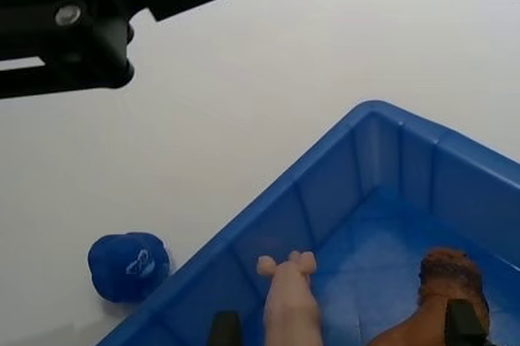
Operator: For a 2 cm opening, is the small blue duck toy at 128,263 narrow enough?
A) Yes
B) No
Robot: B)
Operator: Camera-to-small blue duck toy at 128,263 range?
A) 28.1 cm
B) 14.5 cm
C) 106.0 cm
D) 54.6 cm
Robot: A)
